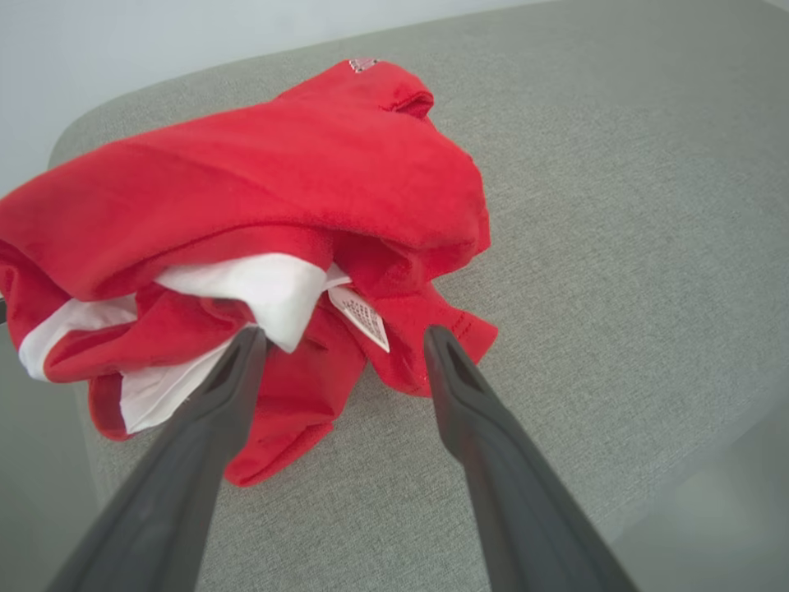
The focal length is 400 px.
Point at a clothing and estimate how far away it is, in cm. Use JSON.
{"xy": [261, 173], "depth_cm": 12.4}
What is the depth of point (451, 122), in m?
0.31
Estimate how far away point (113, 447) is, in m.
0.21
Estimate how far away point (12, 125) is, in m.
0.39
